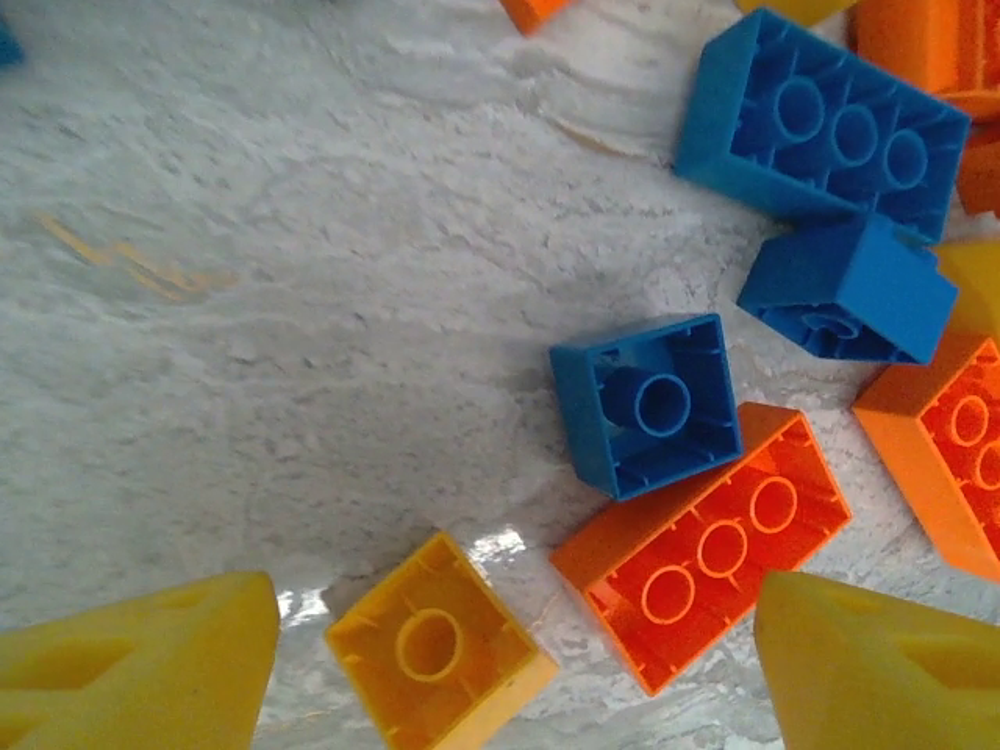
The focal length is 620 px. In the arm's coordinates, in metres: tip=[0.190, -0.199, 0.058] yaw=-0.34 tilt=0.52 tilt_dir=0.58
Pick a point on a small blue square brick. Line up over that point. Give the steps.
Small blue square brick: at (649, 403)
Spot straight below the gripper: (458, 536)
Offset right in the image ≈ 0.040 m
Offset up in the image ≈ 0.028 m
Image right, in the arm's axes = (cos(yaw), sin(yaw)) = (cos(-0.34), sin(-0.34)) = (0.943, -0.333)
Image up, in the arm's axes = (-sin(yaw), cos(yaw)) = (0.333, 0.943)
Move = offset right · image right + offset up · image up = 0.040 · (0.943, -0.333) + 0.028 · (0.333, 0.943) = (0.047, 0.013) m
Goal = tip + move = (0.190, -0.199) + (0.047, 0.013) = (0.237, -0.186) m
Length of the move = √(0.047² + 0.013²) = 0.049 m
Lined up to begin with (within 0.02 m)? 0.049 ≥ 0.02, so no
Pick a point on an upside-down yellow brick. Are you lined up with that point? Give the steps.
Upside-down yellow brick: at (438, 649)
Spot straight below the gripper: (458, 536)
Offset right in the image ≈ -0.006 m
Offset up in the image ≈ -0.020 m
Image right, in the arm's axes = (cos(yaw), sin(yaw)) = (cos(-0.34), sin(-0.34)) = (0.943, -0.333)
Image up, in the arm's axes = (-sin(yaw), cos(yaw)) = (0.333, 0.943)
Move = offset right · image right + offset up · image up = -0.006 · (0.943, -0.333) + (-0.020) · (0.333, 0.943) = (-0.012, -0.017) m
Goal = tip + move = (0.190, -0.199) + (-0.012, -0.017) = (0.178, -0.216) m
Length of the move = √((-0.012)² + (-0.017)²) = 0.021 m
Lined up (within 0.02 m)? 0.021 ≥ 0.02, so no
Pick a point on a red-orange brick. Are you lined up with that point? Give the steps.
Red-orange brick: at (703, 547)
Spot straight below the gripper: (458, 536)
Offset right in the image ≈ 0.055 m
Offset up in the image ≈ -0.006 m
Image right, in the arm's axes = (cos(yaw), sin(yaw)) = (cos(-0.34), sin(-0.34)) = (0.943, -0.333)
Image up, in the arm's axes = (-sin(yaw), cos(yaw)) = (0.333, 0.943)
Move = offset right · image right + offset up · image up = 0.055 · (0.943, -0.333) + (-0.006) · (0.333, 0.943) = (0.050, -0.024) m
Goal = tip + move = (0.190, -0.199) + (0.050, -0.024) = (0.240, -0.223) m
Length of the move = √(0.050² + (-0.024)²) = 0.055 m
Lined up (within 0.02 m)? 0.055 ≥ 0.02, so no
